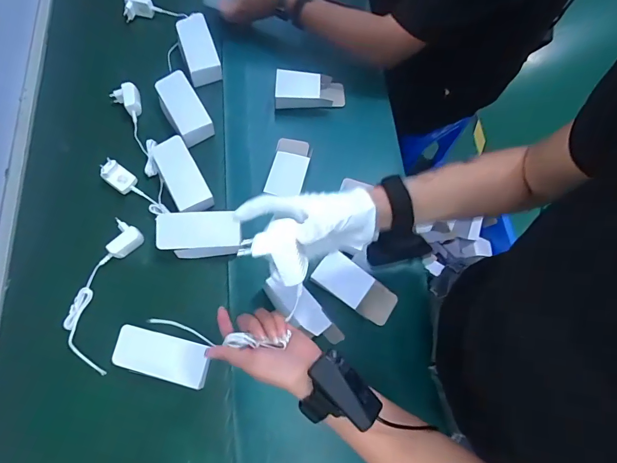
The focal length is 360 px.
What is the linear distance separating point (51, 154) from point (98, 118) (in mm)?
121

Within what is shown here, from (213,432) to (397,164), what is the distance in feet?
2.420

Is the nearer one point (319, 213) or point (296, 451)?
point (319, 213)

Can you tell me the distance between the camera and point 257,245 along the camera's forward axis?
0.346 metres

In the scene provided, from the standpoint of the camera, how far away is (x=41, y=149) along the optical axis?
2.193ft

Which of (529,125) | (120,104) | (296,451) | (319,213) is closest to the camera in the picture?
(319,213)

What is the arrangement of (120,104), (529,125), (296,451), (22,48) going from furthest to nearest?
(529,125)
(22,48)
(120,104)
(296,451)

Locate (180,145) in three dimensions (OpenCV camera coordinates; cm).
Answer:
(-24.1, -16.3, 65.5)

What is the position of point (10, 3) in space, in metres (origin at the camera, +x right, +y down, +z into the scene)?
(-0.686, -0.526, 0.758)

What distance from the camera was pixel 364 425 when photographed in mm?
322

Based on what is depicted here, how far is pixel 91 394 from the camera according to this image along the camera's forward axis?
0.655 metres

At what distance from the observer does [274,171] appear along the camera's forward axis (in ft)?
2.201

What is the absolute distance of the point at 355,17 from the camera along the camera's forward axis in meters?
0.695

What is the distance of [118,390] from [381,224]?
0.620 m

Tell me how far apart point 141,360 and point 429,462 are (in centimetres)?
41.3

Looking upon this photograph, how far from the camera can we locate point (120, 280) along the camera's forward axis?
23.89 inches

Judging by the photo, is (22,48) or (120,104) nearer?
(120,104)

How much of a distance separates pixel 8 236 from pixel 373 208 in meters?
0.678

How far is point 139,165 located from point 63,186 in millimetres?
168

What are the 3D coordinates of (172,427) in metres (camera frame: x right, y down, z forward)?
(-0.265, 0.379, 0.671)

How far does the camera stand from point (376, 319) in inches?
24.61

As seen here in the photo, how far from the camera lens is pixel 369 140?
884 mm

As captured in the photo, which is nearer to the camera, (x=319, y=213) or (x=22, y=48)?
(x=319, y=213)
